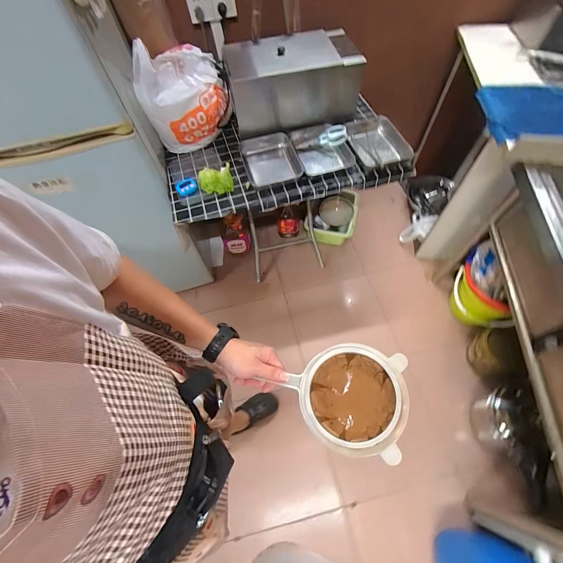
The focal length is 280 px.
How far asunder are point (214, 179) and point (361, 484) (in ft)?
4.379

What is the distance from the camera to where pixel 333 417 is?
444 mm

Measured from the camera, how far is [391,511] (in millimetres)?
1090

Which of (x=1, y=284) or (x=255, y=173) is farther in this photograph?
(x=255, y=173)

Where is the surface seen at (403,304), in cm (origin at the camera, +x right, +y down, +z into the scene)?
(71.0, 13.2, 163.5)

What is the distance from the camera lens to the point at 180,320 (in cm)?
44.6

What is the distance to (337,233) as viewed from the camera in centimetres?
164.1

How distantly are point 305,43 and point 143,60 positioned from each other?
1.837ft

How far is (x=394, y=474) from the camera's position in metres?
1.165

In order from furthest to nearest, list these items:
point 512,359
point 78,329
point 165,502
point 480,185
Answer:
1. point 480,185
2. point 512,359
3. point 165,502
4. point 78,329

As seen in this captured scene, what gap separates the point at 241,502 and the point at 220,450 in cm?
99.2

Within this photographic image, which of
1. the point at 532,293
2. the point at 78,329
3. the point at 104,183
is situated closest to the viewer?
the point at 78,329

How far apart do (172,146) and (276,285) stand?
82.7cm

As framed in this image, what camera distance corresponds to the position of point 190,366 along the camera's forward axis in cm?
51.6

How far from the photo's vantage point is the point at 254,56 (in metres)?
1.028

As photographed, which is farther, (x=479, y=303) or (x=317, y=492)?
(x=479, y=303)

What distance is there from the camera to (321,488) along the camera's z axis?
1.162 metres

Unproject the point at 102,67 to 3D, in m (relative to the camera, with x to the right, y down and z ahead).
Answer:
(-0.503, -0.602, 0.789)

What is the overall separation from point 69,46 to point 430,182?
1.822m

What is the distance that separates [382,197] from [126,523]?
6.276 feet

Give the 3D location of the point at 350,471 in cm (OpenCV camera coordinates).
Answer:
(29.0, 79.8, 117.7)

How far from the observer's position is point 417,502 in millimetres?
1102

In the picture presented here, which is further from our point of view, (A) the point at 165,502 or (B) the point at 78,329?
(A) the point at 165,502
